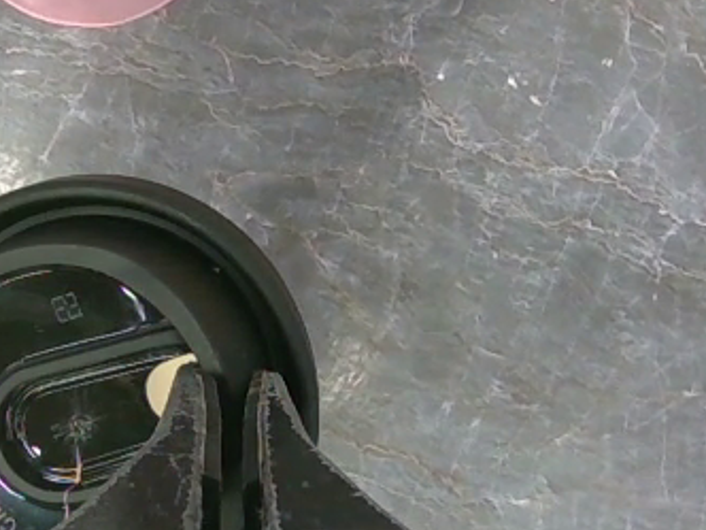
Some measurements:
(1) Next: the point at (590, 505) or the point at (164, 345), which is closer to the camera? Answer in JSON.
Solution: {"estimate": "point at (164, 345)"}
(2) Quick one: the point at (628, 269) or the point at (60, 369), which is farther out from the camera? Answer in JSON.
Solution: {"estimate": "point at (628, 269)"}
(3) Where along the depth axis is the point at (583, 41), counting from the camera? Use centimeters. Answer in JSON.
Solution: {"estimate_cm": 30.8}
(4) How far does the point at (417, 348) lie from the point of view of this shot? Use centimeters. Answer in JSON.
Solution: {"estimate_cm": 30.9}
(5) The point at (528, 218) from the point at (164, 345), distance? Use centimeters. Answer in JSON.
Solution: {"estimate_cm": 19.4}
